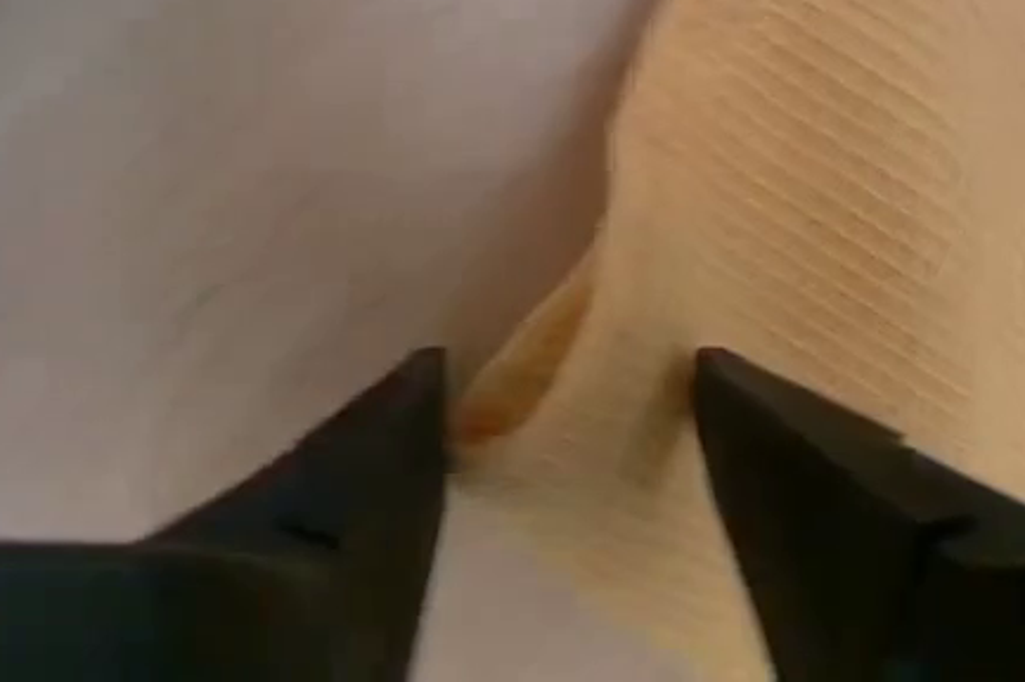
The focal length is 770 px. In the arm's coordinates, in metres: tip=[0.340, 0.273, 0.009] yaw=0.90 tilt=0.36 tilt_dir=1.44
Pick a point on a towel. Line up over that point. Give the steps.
Towel: pixel (933, 209)
Going straight down, the gripper lands at: (576, 397)
Error right in the picture ≈ 0.063 m
Error up in the picture ≈ 0.025 m
Picture right, in the arm's axes = (cos(yaw), sin(yaw)) = (cos(0.90), sin(0.90)) = (0.622, 0.783)
Picture up, in the arm's axes = (-sin(yaw), cos(yaw)) = (-0.783, 0.622)
Move = error right * picture right + error up * picture up = 0.063 * (0.622, 0.783) + 0.025 * (-0.783, 0.622) = (0.020, 0.065) m
Target = tip + move = (0.340, 0.273) + (0.020, 0.065) = (0.360, 0.338) m
Distance to move = sqrt(0.020^2 + 0.065^2) = 0.068 m
Lined up to begin with (within 0.02 m)? 0.068 >= 0.02, so no
